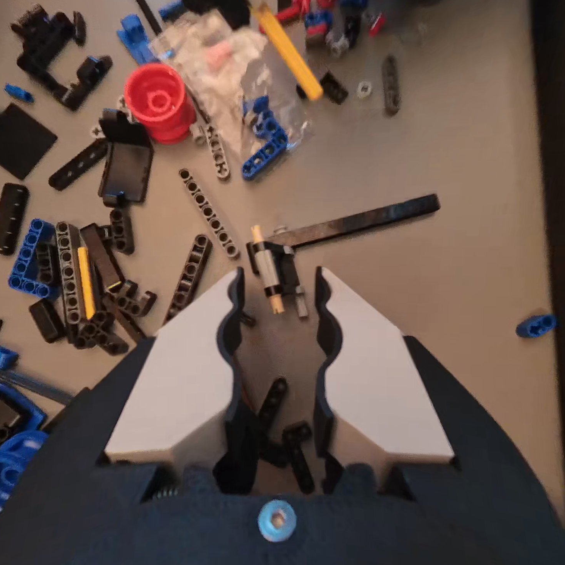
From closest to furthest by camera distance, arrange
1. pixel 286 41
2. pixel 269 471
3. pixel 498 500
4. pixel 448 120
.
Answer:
1. pixel 498 500
2. pixel 286 41
3. pixel 269 471
4. pixel 448 120

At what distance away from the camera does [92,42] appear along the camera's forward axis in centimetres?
19.0

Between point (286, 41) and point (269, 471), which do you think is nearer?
point (286, 41)

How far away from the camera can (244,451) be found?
15.2cm

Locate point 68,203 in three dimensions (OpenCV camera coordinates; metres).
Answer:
(-0.120, -0.043, 0.176)

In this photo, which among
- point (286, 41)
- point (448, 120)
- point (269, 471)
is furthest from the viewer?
point (448, 120)

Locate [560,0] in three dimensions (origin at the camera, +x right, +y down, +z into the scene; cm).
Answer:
(14.3, -14.4, 17.3)

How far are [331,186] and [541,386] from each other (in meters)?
0.149

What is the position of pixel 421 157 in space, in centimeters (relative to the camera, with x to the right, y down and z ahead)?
(7.5, -6.7, 17.6)

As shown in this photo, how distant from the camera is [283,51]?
10.1 centimetres

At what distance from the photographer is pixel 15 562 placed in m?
0.044

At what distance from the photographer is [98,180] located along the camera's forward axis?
6.99 inches

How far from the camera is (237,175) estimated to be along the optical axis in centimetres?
17.7

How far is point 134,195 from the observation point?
172 millimetres

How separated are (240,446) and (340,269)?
0.105 meters

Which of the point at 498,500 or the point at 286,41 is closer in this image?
the point at 498,500

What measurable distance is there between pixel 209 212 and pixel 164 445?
13.2 centimetres

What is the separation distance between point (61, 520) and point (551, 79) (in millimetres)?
259

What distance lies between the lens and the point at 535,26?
0.182 meters

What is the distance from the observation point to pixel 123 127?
6.52 inches

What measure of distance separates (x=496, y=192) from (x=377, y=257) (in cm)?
7.3

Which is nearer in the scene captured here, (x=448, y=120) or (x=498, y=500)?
(x=498, y=500)

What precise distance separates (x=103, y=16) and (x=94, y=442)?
23.6cm
